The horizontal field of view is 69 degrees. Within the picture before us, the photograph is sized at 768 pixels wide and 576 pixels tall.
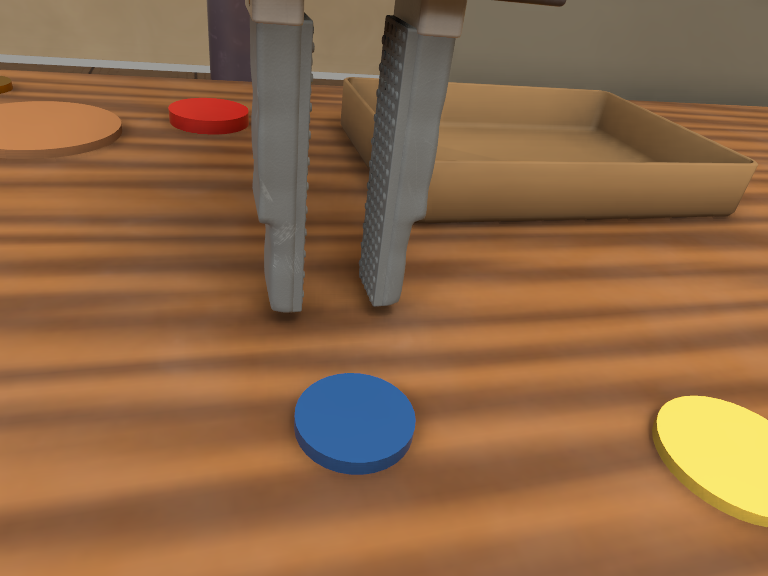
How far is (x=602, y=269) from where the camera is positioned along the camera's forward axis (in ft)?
0.893

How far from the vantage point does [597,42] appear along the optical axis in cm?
58.1

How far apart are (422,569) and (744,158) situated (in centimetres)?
32.6

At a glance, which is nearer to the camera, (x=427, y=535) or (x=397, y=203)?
(x=427, y=535)

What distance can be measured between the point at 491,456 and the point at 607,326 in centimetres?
9.5

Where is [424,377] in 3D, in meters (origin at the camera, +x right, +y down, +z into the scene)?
(0.014, 0.031, 0.192)

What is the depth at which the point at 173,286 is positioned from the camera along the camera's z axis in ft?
0.721

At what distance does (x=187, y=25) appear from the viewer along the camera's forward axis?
3348 mm

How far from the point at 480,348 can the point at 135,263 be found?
143mm

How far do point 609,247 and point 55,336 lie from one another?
25.4 centimetres

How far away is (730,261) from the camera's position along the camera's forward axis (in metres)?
0.296

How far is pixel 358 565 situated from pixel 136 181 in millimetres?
237

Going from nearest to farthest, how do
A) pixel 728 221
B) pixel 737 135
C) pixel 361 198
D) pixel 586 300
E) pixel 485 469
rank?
pixel 485 469
pixel 586 300
pixel 361 198
pixel 728 221
pixel 737 135

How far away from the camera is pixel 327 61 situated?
3675mm

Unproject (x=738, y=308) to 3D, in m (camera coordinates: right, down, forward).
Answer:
(0.161, 0.009, 0.256)

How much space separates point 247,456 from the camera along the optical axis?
0.513 feet

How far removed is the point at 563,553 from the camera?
5.61 inches

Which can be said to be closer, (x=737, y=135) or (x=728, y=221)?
(x=728, y=221)

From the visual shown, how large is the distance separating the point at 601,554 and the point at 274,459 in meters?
0.089

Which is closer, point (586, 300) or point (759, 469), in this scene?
point (759, 469)

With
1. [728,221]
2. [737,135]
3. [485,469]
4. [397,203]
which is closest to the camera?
[485,469]

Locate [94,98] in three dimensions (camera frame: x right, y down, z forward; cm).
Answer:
(-20.6, -13.5, 40.1)

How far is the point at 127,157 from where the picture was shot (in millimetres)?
320
